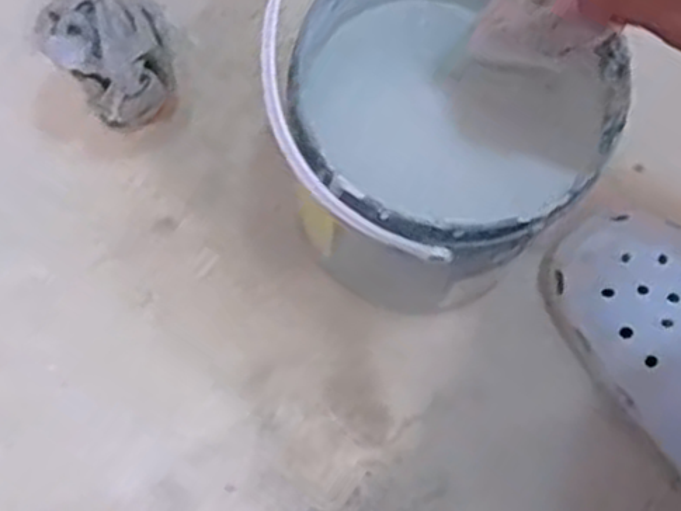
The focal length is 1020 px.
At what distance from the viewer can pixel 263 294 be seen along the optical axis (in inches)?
27.53

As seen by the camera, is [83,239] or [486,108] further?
[83,239]

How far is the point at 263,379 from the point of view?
68.3 centimetres

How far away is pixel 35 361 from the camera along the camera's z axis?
0.664 meters

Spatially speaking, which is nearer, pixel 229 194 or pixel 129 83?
pixel 129 83

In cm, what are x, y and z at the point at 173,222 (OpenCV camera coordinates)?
(-11.6, -2.3, 70.4)

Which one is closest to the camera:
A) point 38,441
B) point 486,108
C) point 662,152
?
point 486,108

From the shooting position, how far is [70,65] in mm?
596

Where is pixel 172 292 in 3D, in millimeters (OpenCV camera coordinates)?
(-115, 25, 692)

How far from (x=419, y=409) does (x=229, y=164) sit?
211 millimetres

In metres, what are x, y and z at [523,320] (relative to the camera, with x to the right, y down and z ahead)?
(0.121, 0.043, 0.684)

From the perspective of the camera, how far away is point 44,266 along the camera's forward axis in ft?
2.260

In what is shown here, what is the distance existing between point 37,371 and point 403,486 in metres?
0.248

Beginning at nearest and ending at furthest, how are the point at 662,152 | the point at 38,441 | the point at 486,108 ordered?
1. the point at 486,108
2. the point at 38,441
3. the point at 662,152

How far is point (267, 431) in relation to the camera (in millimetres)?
672

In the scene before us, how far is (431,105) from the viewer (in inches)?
22.99

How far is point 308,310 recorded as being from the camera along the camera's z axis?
700 millimetres

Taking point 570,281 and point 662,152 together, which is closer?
point 570,281

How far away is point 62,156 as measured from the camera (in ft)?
2.352

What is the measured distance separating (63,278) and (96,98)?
0.428 feet

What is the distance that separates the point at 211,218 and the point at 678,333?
0.315 metres

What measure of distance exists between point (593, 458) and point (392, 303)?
163mm

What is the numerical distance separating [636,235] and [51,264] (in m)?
0.390
